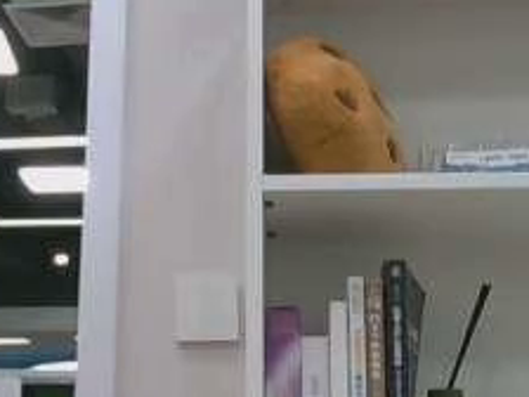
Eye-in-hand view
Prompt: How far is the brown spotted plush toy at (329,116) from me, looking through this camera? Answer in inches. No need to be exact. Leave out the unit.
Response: 42

